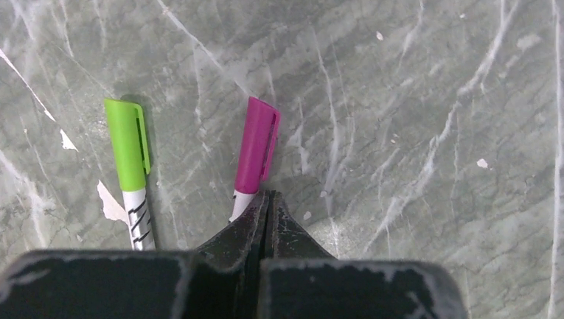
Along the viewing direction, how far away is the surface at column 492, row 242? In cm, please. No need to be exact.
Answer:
About 15cm from the camera.
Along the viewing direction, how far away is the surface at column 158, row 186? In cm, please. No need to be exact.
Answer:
About 15cm from the camera.
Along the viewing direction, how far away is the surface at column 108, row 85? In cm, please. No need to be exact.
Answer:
About 14cm from the camera.
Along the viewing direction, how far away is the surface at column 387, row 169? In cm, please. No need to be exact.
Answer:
About 15cm from the camera.
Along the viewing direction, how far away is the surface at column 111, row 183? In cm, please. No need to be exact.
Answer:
About 16cm from the camera.
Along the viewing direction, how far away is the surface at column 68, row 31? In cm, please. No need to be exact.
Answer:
About 14cm from the camera.
